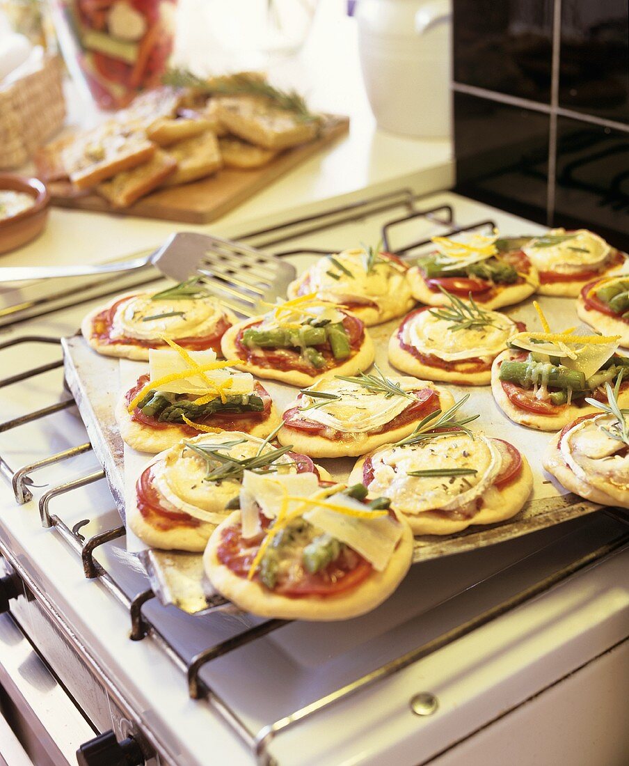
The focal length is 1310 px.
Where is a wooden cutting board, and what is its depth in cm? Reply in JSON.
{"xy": [209, 189], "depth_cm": 110.0}
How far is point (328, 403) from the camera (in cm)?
76.6
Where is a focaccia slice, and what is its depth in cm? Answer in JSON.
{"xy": [138, 180], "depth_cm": 108.5}
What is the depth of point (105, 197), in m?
1.10
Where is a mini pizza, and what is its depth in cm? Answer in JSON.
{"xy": [307, 549], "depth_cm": 64.9}
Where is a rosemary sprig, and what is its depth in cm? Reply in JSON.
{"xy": [243, 89], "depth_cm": 120.9}
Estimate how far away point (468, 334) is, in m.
0.83
